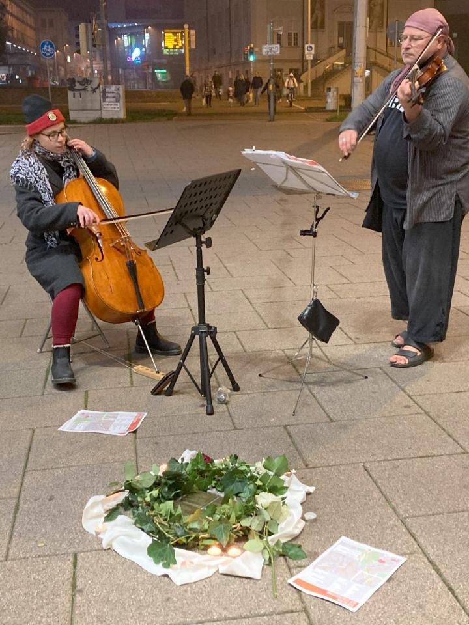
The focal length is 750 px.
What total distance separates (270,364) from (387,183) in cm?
124

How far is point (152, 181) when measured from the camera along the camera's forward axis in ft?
37.5

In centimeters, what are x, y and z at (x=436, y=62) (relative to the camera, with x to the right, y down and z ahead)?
(100, -124, 372)

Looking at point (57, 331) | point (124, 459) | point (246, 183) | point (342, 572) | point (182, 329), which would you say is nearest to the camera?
point (342, 572)

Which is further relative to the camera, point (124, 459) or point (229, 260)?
point (229, 260)

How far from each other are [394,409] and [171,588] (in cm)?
171

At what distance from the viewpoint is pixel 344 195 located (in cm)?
363

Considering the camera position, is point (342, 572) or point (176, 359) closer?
point (342, 572)

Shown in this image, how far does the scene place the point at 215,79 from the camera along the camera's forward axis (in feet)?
138

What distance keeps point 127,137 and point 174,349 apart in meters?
15.2

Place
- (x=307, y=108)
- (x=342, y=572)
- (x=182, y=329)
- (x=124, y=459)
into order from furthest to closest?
(x=307, y=108) > (x=182, y=329) > (x=124, y=459) > (x=342, y=572)

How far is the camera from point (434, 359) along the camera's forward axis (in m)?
4.46

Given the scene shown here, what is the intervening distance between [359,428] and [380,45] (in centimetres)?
5232

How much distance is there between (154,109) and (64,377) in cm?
3229

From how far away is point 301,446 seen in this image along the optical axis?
135 inches

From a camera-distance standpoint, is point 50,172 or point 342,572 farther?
point 50,172

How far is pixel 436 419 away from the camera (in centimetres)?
367

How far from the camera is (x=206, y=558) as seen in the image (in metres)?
2.61

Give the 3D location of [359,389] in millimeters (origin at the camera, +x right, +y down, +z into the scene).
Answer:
(672, 416, 4043)

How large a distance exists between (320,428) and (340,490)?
0.58 metres

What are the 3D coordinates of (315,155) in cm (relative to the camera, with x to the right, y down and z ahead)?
(159, -309, 1475)

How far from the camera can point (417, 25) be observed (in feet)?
12.1

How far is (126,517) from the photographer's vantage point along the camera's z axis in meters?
2.84
